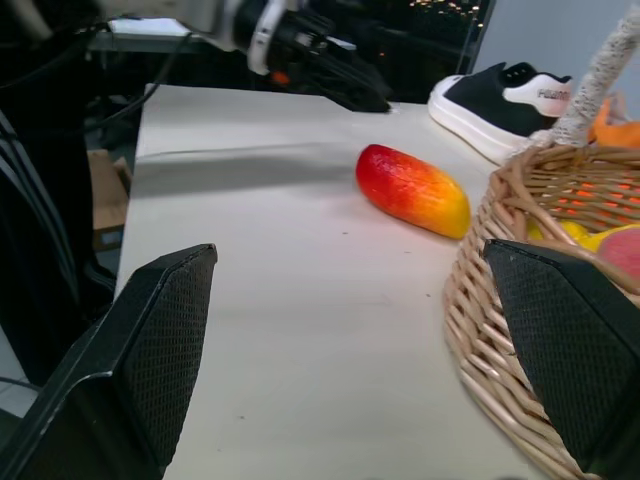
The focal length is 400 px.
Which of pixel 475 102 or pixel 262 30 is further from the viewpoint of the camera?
pixel 475 102

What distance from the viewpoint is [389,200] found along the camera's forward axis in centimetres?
32.9

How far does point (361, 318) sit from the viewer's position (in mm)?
240

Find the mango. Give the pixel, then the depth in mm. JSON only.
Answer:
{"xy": [412, 190], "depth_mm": 316}

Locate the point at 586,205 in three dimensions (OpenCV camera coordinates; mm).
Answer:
(184, -23, 267)

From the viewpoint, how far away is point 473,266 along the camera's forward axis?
0.20 m

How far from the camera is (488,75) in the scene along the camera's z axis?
53.8cm

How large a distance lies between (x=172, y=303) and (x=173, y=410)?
0.063 ft

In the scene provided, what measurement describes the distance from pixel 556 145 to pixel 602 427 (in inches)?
9.00

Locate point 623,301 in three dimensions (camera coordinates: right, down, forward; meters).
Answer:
(0.051, 0.010, 0.065)

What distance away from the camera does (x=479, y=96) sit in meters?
0.54

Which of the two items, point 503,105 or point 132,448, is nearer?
point 132,448

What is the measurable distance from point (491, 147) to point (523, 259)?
0.48 meters

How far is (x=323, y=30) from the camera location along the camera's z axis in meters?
0.29

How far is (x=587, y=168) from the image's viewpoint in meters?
0.25

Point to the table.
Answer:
[300, 330]

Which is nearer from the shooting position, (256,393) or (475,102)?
(256,393)

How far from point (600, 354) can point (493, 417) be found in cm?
14.6

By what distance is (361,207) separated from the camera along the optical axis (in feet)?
1.17

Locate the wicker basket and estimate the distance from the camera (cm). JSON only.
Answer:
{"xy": [485, 335], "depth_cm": 18.8}
